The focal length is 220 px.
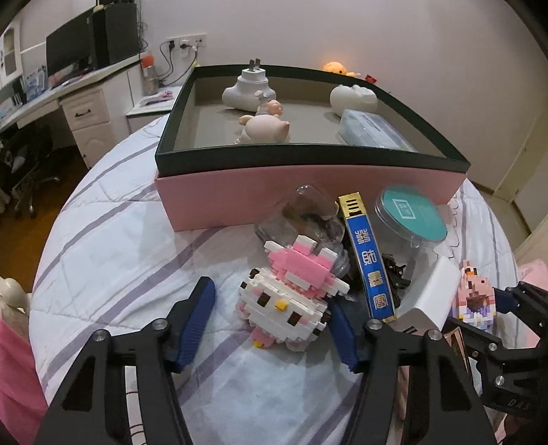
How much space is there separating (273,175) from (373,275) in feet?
0.254

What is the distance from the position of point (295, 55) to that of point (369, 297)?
4.480 feet

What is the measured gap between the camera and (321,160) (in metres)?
0.118

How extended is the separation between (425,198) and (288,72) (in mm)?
254

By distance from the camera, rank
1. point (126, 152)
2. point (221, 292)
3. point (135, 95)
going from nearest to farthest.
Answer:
point (221, 292) → point (126, 152) → point (135, 95)

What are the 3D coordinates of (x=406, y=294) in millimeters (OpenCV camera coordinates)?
(88, 47, 120)

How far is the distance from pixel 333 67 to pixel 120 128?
1174 mm

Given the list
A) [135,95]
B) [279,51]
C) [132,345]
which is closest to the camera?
[132,345]

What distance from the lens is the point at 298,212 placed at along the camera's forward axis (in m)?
0.120

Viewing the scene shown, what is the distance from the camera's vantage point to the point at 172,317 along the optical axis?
0.078 m

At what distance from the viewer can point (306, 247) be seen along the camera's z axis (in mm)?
97

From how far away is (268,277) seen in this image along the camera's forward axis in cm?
9.5

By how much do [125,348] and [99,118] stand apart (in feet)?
3.731

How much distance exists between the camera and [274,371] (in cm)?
8.9

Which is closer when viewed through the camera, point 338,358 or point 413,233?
point 338,358

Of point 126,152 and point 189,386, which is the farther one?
point 126,152

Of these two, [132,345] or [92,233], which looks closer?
[132,345]

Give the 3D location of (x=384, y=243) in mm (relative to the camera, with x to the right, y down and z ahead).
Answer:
(77, 14, 137)

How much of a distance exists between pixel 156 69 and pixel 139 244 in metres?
1.431

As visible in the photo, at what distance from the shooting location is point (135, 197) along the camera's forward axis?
14.7 centimetres

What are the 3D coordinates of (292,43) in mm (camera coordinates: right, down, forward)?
(122, -1037, 942)

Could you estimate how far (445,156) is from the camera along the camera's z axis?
186 mm

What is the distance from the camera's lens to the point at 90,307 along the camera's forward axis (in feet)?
0.289
